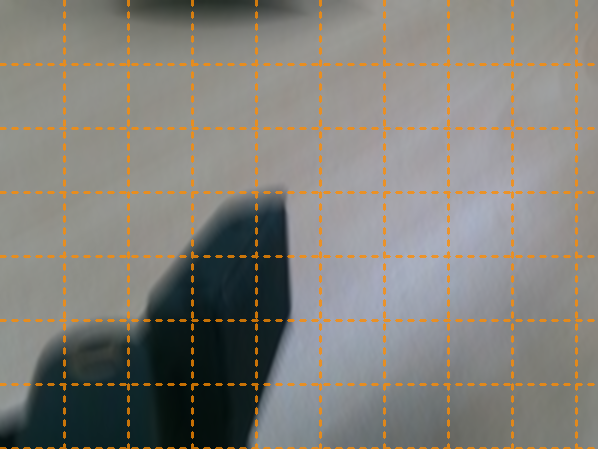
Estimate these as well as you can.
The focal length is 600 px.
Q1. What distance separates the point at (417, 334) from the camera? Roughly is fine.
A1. 13 cm

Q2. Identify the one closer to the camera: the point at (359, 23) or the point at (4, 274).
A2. The point at (4, 274)

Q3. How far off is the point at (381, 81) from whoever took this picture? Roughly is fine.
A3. 19 cm

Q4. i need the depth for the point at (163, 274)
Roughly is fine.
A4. 15 cm

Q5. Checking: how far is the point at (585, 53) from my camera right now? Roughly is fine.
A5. 19 cm

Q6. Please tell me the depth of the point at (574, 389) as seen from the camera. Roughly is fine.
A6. 12 cm

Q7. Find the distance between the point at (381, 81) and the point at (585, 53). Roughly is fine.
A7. 7 cm

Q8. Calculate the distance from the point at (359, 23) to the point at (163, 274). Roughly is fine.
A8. 12 cm

